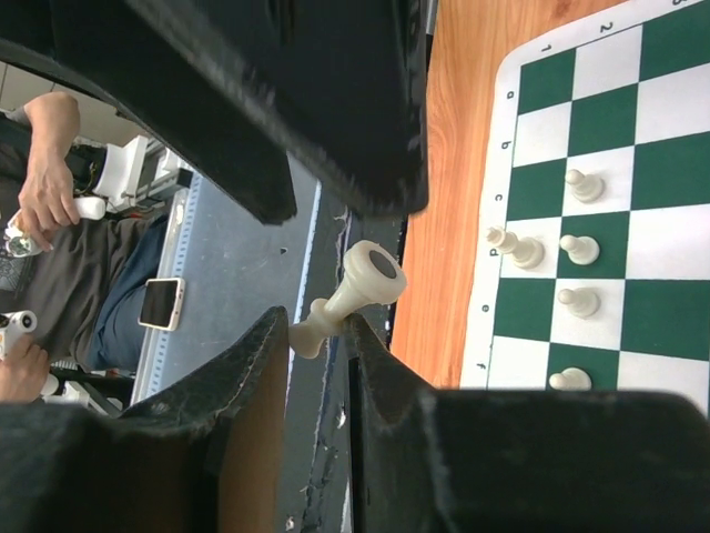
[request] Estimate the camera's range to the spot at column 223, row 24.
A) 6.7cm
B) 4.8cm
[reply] A
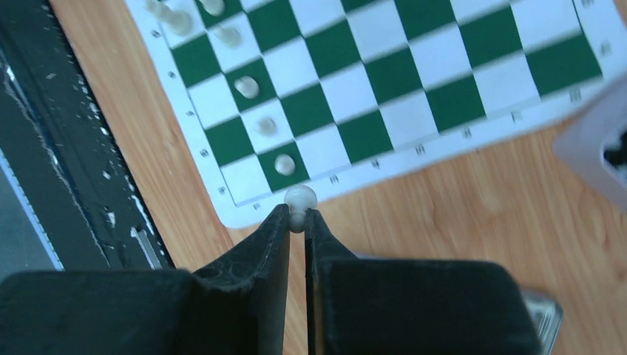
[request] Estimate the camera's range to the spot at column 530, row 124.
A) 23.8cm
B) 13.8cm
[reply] A
